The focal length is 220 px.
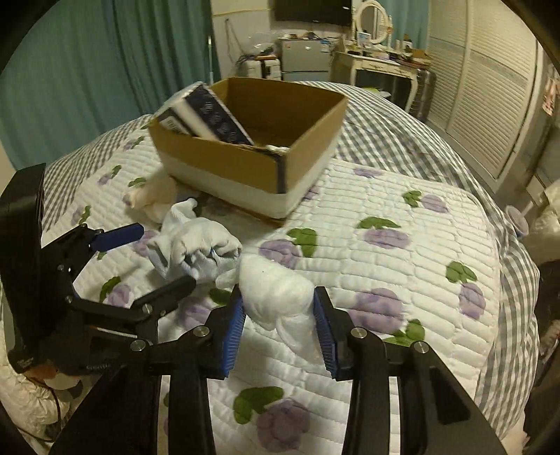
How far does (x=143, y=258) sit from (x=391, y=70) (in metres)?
2.183

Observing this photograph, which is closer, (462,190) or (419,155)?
(462,190)

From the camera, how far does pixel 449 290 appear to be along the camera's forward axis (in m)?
0.148

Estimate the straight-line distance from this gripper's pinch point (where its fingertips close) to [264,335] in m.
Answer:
0.064

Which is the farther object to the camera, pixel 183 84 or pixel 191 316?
pixel 183 84

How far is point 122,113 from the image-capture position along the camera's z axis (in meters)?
1.328

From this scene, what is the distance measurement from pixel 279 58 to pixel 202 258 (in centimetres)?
180.9

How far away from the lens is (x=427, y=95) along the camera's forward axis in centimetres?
147.3

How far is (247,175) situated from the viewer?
0.200 meters

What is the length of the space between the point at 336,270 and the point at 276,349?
86mm

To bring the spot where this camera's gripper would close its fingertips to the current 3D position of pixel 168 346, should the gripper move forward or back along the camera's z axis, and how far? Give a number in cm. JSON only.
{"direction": "back", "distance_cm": 6.3}

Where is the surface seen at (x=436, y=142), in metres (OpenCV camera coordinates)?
(0.314, -0.184, 0.318)

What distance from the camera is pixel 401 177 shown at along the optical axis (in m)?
0.292

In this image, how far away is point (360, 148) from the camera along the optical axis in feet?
1.133

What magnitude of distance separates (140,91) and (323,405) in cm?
244.2

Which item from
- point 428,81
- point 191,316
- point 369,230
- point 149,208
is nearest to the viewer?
point 191,316

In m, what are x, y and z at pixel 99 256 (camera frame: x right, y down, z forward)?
(-0.262, 0.031, 0.232)

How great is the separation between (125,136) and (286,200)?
50.3cm

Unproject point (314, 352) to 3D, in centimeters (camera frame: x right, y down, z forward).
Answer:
(1.8, 6.3, 10.2)

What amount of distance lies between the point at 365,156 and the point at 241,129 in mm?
219

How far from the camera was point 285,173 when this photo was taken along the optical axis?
185mm

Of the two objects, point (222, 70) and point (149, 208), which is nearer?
point (149, 208)

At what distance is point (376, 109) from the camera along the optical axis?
40.1 centimetres

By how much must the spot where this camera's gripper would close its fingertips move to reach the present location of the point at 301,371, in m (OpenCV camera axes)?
(0.016, 0.069, 0.013)

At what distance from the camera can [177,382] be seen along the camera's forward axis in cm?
4.7

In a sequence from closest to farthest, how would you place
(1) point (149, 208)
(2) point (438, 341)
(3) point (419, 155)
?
1. (2) point (438, 341)
2. (1) point (149, 208)
3. (3) point (419, 155)

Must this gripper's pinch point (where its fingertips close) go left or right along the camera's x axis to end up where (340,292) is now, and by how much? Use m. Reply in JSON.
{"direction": "right", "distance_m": 0.048}
